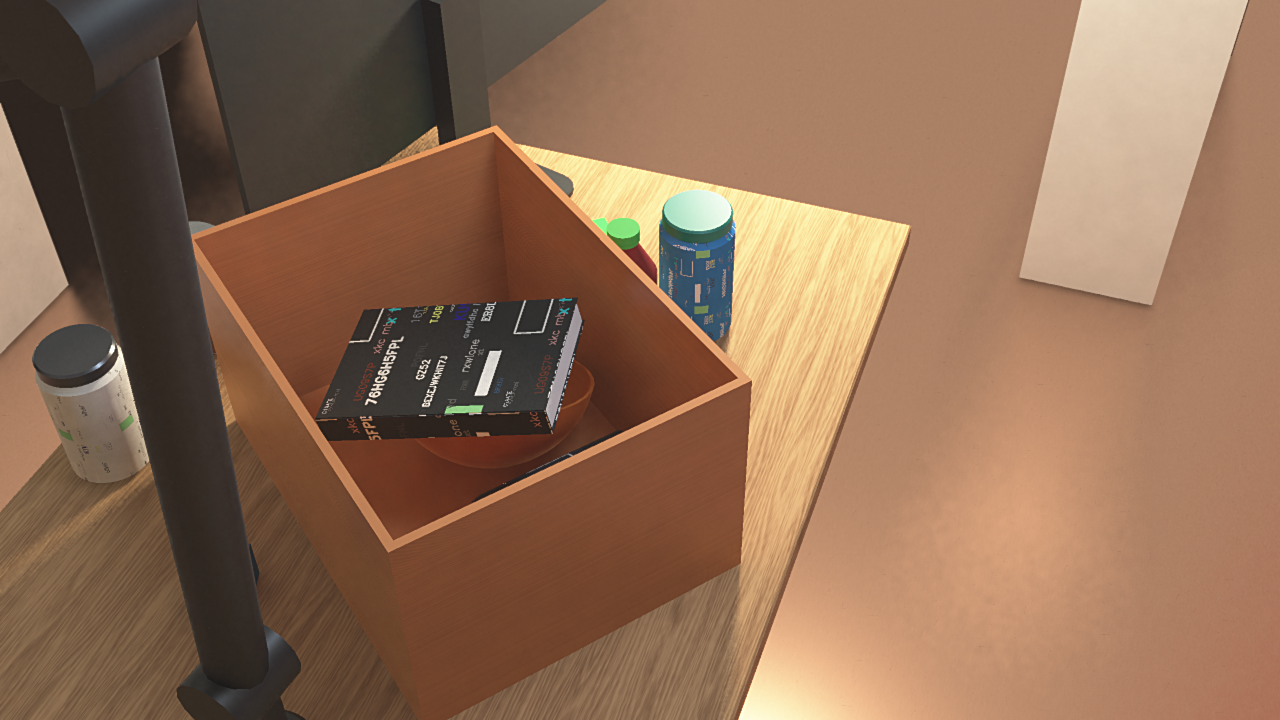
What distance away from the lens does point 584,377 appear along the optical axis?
1.307 metres

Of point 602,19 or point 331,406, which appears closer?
point 331,406

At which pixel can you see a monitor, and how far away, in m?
(360,80), 1.348 m

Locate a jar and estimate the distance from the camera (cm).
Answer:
(699, 258), 134.1 cm

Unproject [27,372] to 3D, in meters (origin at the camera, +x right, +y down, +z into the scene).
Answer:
(-1.102, 0.022, 2.579)

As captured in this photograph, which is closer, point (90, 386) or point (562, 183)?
point (90, 386)

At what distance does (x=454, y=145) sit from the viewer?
51.06 inches

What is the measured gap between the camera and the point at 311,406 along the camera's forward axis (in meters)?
1.364

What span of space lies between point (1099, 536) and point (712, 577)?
126.5cm

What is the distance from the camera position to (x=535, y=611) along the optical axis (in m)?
1.097

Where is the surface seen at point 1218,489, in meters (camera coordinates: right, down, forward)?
(0.949, 0.212, 2.352)

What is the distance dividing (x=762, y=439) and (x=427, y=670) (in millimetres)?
412

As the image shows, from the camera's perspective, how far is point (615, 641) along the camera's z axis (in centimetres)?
117.0

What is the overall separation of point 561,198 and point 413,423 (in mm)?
237

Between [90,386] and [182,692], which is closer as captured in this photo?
[182,692]

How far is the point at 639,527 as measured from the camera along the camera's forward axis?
1108 mm

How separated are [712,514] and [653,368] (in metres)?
0.136

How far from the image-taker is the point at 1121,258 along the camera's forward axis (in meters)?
2.630

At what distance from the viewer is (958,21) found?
342.2 cm
